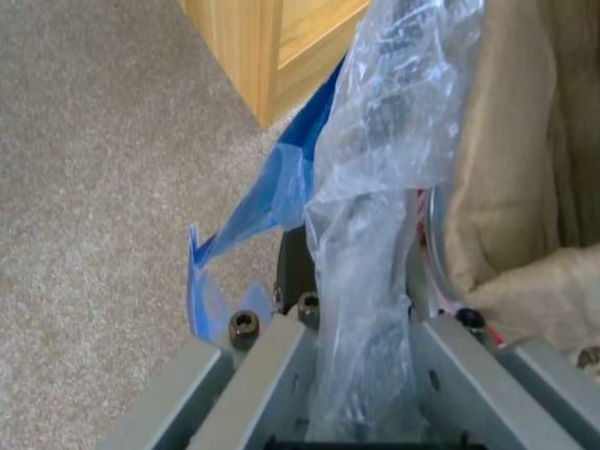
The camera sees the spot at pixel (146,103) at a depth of 497 millimetres.
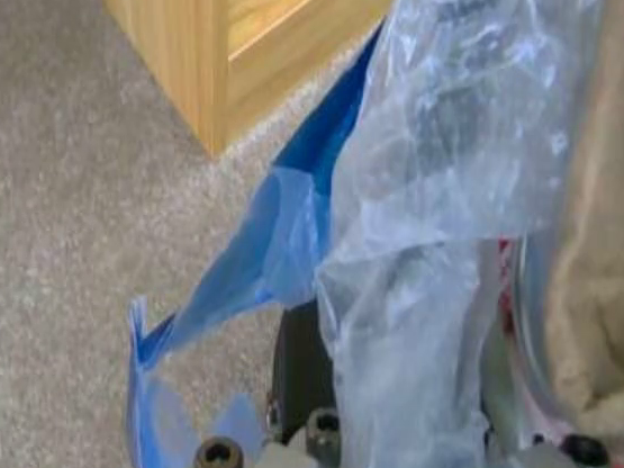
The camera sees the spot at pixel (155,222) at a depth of 481 millimetres.
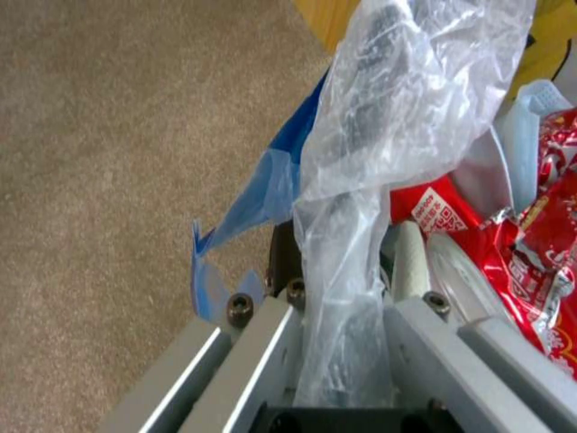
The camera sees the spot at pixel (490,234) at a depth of 170 millimetres.
